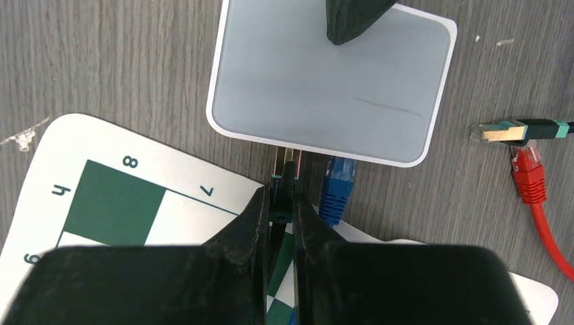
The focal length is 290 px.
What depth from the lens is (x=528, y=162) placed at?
167 mm

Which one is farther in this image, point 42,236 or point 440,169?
point 440,169

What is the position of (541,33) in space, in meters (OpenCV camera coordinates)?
(0.142, -0.073, 0.163)

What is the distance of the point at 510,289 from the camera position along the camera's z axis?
0.031 m

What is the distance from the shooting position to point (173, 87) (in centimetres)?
13.6

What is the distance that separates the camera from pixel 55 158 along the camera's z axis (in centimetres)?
13.2

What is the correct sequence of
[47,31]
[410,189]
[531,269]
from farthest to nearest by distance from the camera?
[531,269] > [410,189] > [47,31]

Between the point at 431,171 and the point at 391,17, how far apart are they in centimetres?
8.9

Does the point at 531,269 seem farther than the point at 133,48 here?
Yes

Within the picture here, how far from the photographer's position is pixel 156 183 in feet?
0.464

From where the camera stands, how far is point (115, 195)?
139 millimetres

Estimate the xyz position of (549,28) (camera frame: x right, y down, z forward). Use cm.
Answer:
(14.7, -7.6, 16.4)

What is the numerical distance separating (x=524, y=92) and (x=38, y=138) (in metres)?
0.254

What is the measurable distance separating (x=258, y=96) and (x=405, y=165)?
0.075 meters

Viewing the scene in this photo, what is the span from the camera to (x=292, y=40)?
11.7cm

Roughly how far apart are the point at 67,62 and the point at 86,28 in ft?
0.056

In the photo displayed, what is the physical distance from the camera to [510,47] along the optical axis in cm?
16.2
